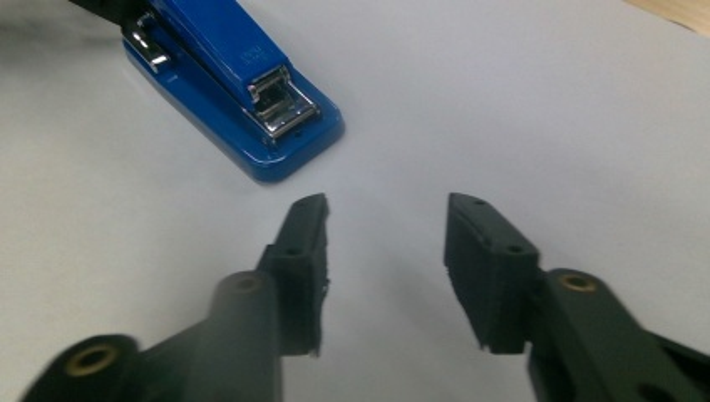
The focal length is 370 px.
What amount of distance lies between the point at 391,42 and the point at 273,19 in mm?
70

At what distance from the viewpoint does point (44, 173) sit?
15.8 centimetres

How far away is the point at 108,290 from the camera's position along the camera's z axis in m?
0.132

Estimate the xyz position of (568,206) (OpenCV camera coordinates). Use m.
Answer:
(0.086, 0.003, 0.145)

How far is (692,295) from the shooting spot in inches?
5.00

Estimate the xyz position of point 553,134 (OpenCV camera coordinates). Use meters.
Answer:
(0.090, -0.030, 0.163)

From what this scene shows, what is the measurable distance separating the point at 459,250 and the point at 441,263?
5.0 cm

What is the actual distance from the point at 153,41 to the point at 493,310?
19.2 cm

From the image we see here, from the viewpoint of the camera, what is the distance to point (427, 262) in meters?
0.135

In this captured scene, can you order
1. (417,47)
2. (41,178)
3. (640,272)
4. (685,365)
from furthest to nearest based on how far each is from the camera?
(417,47) > (41,178) > (640,272) > (685,365)

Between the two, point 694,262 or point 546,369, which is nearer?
point 546,369

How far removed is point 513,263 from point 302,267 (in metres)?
0.041

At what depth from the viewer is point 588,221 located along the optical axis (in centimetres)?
14.2

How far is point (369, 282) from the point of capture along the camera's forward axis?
13.2 centimetres

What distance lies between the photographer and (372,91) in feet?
0.586

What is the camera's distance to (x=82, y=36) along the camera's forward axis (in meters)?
0.205

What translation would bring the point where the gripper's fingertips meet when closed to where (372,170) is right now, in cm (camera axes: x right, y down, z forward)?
(-0.1, -2.0, 4.3)

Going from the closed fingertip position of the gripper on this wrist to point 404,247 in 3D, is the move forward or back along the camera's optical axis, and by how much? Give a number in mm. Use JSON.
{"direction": "forward", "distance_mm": 26}

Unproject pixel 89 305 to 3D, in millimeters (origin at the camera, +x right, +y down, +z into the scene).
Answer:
(-95, 38, 129)

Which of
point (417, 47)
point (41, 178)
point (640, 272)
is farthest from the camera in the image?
point (417, 47)

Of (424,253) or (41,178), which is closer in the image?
(424,253)

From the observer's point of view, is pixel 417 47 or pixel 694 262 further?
pixel 417 47

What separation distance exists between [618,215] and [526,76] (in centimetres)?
8.1

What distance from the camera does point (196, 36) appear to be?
5.81 inches

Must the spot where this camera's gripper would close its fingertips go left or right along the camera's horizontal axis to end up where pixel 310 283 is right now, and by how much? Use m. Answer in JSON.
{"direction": "left", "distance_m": 0.018}

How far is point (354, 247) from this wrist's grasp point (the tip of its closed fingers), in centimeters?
3.0

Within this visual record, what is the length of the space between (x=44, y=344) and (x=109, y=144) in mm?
86
